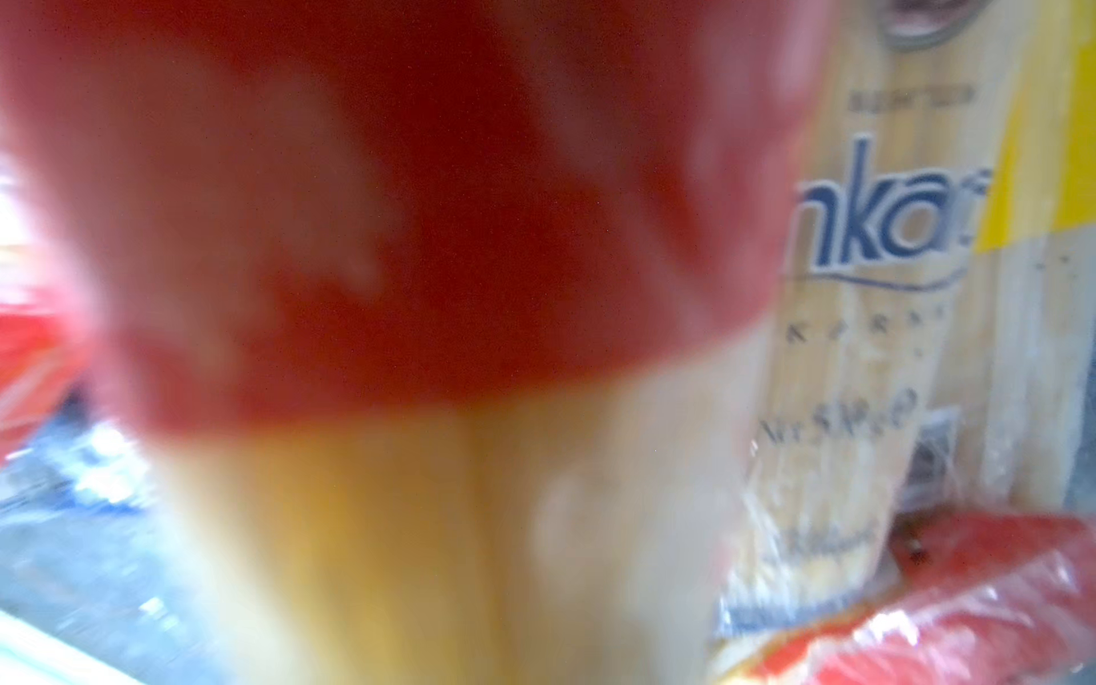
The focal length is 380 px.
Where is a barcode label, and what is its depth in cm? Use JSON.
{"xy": [922, 493], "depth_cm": 13.4}
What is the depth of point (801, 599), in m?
0.111
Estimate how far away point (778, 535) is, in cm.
10.3
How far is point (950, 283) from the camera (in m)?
0.089
